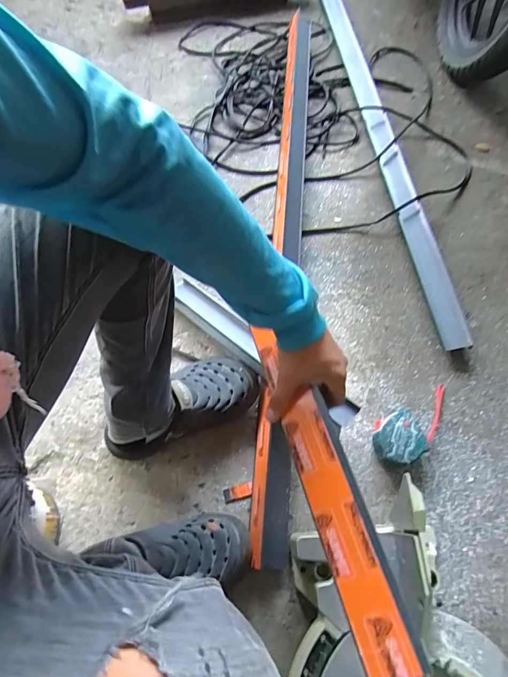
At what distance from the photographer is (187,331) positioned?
2.580 feet

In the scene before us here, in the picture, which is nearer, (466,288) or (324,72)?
(466,288)

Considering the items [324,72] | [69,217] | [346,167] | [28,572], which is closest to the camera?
[28,572]

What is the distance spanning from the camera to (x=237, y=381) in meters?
0.68

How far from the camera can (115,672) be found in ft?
0.72

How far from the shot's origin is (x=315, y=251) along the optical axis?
0.85 meters

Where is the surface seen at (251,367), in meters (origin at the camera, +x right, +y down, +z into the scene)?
(-0.005, 0.050, 0.708)

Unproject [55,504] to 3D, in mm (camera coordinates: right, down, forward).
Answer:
(-323, 270, 656)

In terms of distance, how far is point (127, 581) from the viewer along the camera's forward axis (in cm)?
28.8

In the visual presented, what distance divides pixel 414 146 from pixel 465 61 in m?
0.33

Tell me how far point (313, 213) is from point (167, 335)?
510mm

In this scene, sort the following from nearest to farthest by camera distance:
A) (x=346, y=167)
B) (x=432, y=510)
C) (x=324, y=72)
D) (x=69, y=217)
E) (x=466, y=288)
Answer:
(x=69, y=217)
(x=432, y=510)
(x=466, y=288)
(x=346, y=167)
(x=324, y=72)

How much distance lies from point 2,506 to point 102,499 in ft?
1.04

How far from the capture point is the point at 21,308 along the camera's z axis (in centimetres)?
39.3

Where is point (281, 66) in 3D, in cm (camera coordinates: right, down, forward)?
(7.5, -75.3, 111.1)

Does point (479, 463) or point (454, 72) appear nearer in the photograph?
point (479, 463)

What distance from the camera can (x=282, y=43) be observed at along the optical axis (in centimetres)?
117.0

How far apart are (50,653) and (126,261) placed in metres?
0.35

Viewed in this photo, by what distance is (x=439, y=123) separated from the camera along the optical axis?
1051 millimetres

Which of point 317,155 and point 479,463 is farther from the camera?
point 317,155

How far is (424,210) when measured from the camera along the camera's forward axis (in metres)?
0.87

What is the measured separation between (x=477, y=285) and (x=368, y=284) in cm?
22.1

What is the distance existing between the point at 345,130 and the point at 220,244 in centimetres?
81.4
